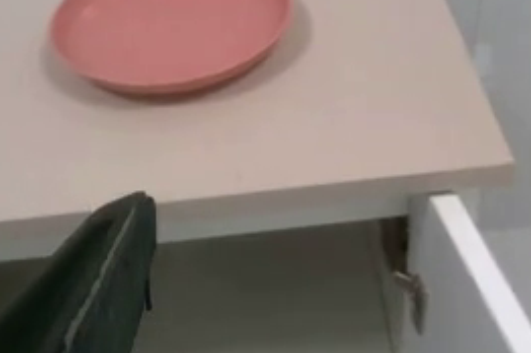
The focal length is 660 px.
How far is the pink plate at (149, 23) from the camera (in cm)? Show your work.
Real size ≈ 16.2 cm
Endpoints: (51, 23), (286, 23)
Size in the image = 286 − 51 = 235 px
Distance = focal length × real size ÷ size in the image = 660 × 16.2 ÷ 235 = 45.5 cm
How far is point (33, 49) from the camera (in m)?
0.465
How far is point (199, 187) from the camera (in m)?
0.397
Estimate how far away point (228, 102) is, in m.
0.436
